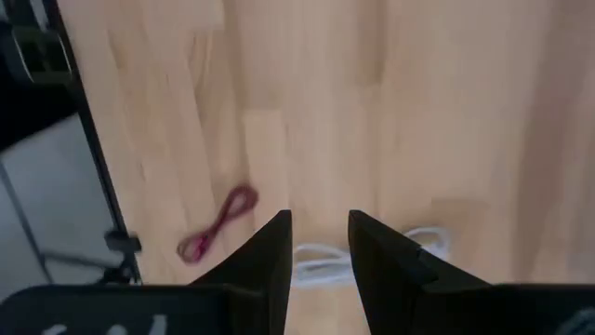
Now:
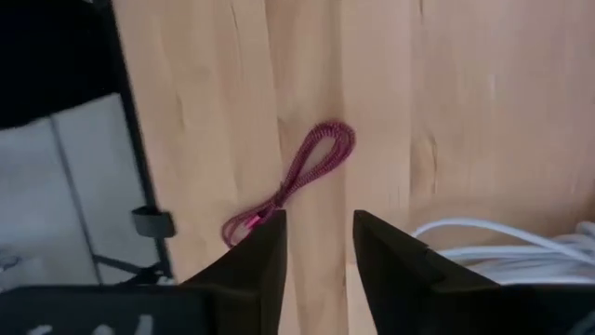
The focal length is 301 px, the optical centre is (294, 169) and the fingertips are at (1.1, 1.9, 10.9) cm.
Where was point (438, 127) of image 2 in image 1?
[303, 193]
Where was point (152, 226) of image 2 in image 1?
[123, 245]
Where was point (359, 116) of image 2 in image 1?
[259, 184]
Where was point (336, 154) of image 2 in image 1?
[248, 205]
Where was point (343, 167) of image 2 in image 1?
[252, 212]
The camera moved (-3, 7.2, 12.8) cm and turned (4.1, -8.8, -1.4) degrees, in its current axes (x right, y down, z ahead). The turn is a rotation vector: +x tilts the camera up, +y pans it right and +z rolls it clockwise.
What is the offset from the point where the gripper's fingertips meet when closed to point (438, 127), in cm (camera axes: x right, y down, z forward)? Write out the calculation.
In image 1: (303, 193)
Lens distortion: small
Without the rotation = (303, 193) rotated by (-4.1, 8.8, 1.4) degrees = (349, 216)
Shift in x = 349 − 438 = -89 px
Pixels from centre = 349 − 294 = 55 px
Depth = (focal length × move right − pixels from centre × move ahead) / shift = (301 × (-3) − 55 × 12.8) / (-89) = (-903 − 704) / (-89) = -1607 / (-89) = 18.1 cm
Right of the camera = (x − centre x) × depth / focal length = (438 − 294) × 18.1 / 301 = 8.7 cm
Down from the camera = (y − centre y) × depth / focal length = (127 − 169) × 18.1 / 301 = -2.5 cm
From the fingertips = (right, down, depth) − fingertips = (8.7, -2.5, 18.1) − (1.1, 1.9, 10.9) = (7.6, -4.4, 7.2) cm
Is that point where the fingertips would close? no
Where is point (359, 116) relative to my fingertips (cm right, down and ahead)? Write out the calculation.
In image 1: (259, 184)
Lens distortion: small
Without the rotation = (259, 184) rotated by (-4.1, 8.8, 1.4) degrees = (305, 205)
Shift in y = 205 − 116 = 89 px
Pixels from centre = 205 − 169 = 36 px
Depth = (focal length × move down − pixels from centre × move ahead) / shift = (301 × 7.2 − 36 × 12.8) / 89 = (2167.2 − 460.8) / 89 = 1706.4 / 89 = 19.2 cm
Right of the camera = (x − centre x) × depth / focal length = (359 − 294) × 19.2 / 301 = 4.1 cm
Down from the camera = (y − centre y) × depth / focal length = (116 − 169) × 19.2 / 301 = -3.4 cm
From the fingertips = (right, down, depth) − fingertips = (4.1, -3.4, 19.2) − (1.1, 1.9, 10.9) = (3.0, -5.3, 8.3) cm
Is that point where the fingertips would close? no
